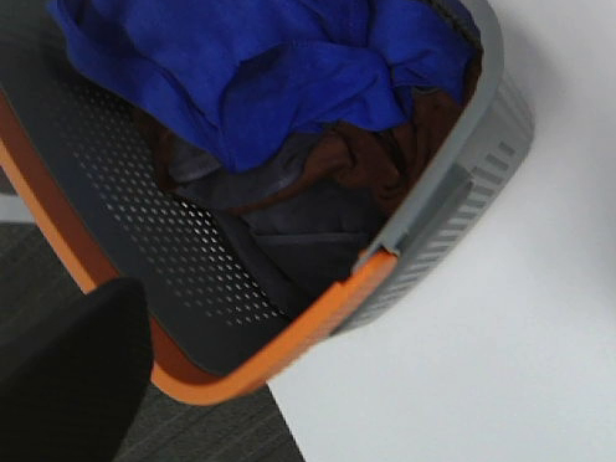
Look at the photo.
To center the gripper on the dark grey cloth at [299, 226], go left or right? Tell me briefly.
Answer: My answer: left.
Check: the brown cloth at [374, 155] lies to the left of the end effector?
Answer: Yes.
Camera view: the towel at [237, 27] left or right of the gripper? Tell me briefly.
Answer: Going by the photo, left.
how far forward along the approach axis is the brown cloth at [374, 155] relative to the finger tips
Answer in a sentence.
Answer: The brown cloth at [374, 155] is 12.8 inches ahead.
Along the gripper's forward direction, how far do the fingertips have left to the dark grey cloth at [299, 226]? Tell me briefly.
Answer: The dark grey cloth at [299, 226]: 11.8 inches.
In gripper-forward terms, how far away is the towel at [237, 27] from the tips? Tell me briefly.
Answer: About 15.6 inches, forward only.
